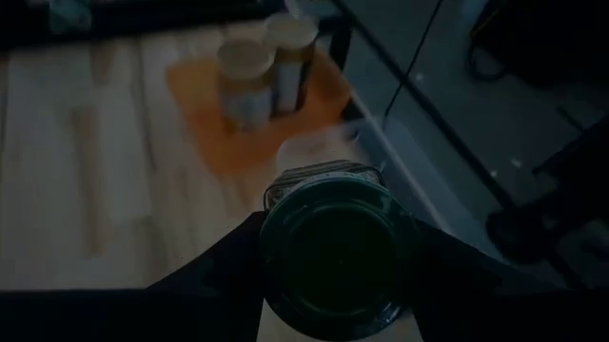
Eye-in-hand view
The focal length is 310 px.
> Guess how far the green-lidded jar near (332, 256) is from the lens. (Unit: mm)
About 80 millimeters
> From this vantage point, how far off is the surface at (227, 204)? (Unit: mm)
About 337 millimeters
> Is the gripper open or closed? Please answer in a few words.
Closed around an object.
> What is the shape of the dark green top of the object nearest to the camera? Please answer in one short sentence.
It is round.
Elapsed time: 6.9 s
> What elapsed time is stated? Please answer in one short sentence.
The stated elapsed time is 6.9 s.
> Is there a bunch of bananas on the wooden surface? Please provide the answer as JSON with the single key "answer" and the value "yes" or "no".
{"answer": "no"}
